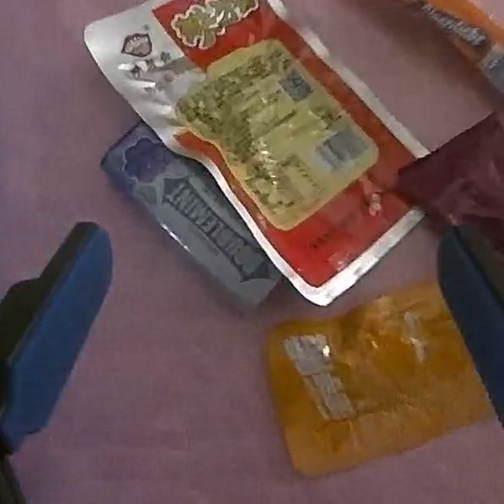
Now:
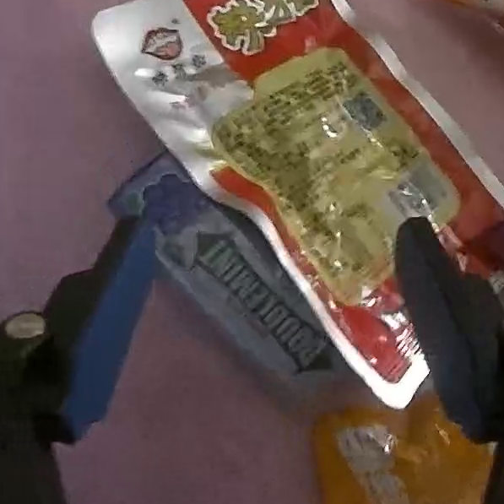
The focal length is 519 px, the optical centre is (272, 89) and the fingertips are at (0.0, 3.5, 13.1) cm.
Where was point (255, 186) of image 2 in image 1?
[208, 145]
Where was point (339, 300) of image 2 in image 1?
[275, 226]
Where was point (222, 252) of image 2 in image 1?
[183, 191]
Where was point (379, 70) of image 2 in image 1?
[307, 54]
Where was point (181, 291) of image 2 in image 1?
[153, 221]
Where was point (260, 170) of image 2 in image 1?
[213, 133]
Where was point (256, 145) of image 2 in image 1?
[209, 115]
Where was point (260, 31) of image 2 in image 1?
[213, 31]
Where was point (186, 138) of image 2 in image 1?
[156, 111]
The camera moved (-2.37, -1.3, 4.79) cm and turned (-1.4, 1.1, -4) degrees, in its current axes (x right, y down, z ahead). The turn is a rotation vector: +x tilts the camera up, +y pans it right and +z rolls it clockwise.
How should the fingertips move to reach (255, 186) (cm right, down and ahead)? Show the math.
Same point in image 1: (208, 145)
Lens distortion: small
Corrected for the turn = (208, 145) rotated by (1.4, -1.1, 4) degrees = (195, 127)
Parallax in x = 195 - 255 = -60 px
Pixels from centre = 195 - 272 = -77 px
Depth = (focal length * move right - pixels from centre * move ahead) / parallax = (519 * (-2.37) - (-77) * 4.79) / (-60) = (-1230.03 - (-368.83)) / (-60) = -861.2 / (-60) = 14.4 cm
Right of the camera = (x - centre x) * depth / focal length = (255 - 272) * 14.4 / 519 = -0.5 cm
Down from the camera = (y - centre y) * depth / focal length = (186 - 89) * 14.4 / 519 = 2.7 cm
From the fingertips = (right, down, depth) - fingertips = (-0.5, 2.7, 14.4) - (0.0, 3.5, 13.1) = (-0.5, -0.8, 1.3) cm
Would the fingertips close on that exact spot? maybe
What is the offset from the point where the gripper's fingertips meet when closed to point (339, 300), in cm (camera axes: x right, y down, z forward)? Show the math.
Same point in image 1: (275, 226)
Lens distortion: too large to triangulate
Estimated depth ~ 12.6 cm
Right of the camera ~ 1.8 cm
Down from the camera ~ 5.5 cm
From the fingertips = (right, down, depth) - fingertips = (1.8, 5.5, 12.6) - (0.0, 3.5, 13.1) = (1.8, 2.0, -0.5) cm
Would the fingertips close on that exact spot? maybe
